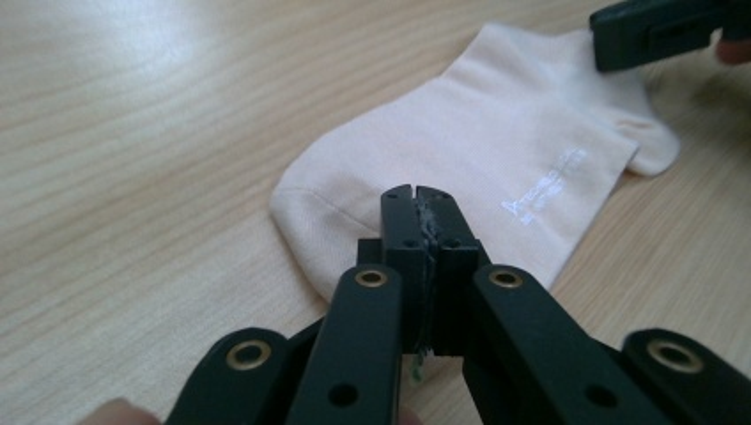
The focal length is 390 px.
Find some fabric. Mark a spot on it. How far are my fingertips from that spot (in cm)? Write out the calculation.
Where the fingertips would meet: at (408, 238), depth ≈ 11.4 cm
Fabric: at (519, 133), depth ≈ 15.5 cm
Forward = object depth − fingertip depth = 15.5 − 11.4 = 4.1 cm
Right of the fingertips ≈ 4.9 cm
Down from the fingertips ≈ -3.9 cm
Total distance = √(forward² + right² + down²) = √(4.1² + 4.9² + (-3.9)²) = 7.5 cm
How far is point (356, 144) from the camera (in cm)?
13.6
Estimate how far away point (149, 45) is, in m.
0.141
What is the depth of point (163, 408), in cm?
8.7
